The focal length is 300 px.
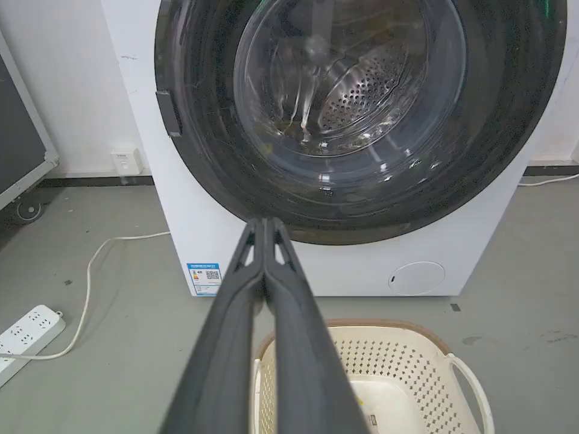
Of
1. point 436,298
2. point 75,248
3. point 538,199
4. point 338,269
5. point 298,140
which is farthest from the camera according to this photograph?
point 538,199

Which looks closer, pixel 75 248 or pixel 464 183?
pixel 464 183

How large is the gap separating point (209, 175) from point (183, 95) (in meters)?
0.118

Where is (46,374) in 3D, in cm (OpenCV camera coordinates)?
(-50.5, 32.9, 57.0)

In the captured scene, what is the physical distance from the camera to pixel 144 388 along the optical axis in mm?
550

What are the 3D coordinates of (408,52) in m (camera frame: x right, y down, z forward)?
(0.166, -0.231, 0.412)

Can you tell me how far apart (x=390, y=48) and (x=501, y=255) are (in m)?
0.677

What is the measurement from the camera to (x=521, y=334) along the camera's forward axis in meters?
0.637

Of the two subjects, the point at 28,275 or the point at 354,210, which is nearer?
the point at 354,210

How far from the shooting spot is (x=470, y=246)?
1.900 feet

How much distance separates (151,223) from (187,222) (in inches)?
19.55

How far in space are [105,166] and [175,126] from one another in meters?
0.912

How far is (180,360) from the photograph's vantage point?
1.942ft

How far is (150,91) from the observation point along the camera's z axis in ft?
1.277

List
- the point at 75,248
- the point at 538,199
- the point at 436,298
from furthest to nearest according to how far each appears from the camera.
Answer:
the point at 538,199
the point at 75,248
the point at 436,298

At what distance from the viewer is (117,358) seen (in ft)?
1.952

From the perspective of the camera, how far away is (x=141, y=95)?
39.3 cm

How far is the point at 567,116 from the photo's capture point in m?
0.968

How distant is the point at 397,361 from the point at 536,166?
0.979 m

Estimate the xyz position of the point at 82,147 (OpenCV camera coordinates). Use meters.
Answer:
(-0.778, -0.261, 1.038)

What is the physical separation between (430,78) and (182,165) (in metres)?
0.395

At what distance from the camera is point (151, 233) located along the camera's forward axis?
2.985 ft

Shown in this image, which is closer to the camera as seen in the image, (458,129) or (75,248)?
(458,129)
